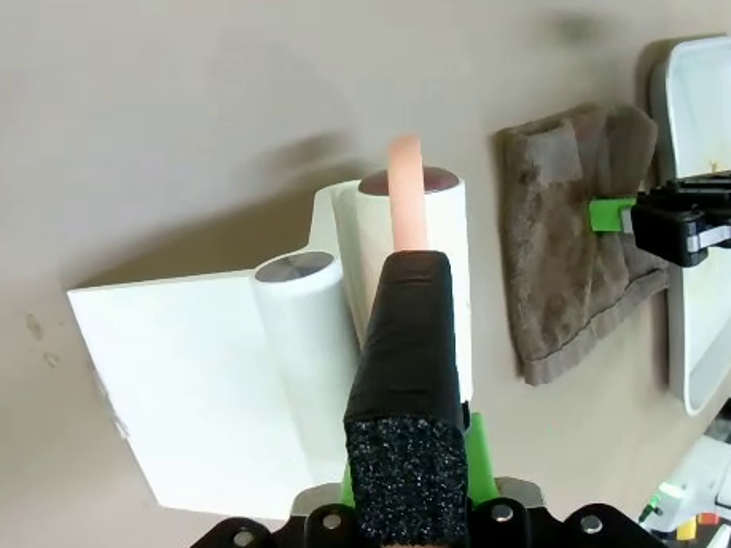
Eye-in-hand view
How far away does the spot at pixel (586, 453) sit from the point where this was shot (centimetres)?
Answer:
approximately 43.9 centimetres
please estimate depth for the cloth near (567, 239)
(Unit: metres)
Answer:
approximately 0.360 metres
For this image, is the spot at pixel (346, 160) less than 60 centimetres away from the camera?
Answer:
yes
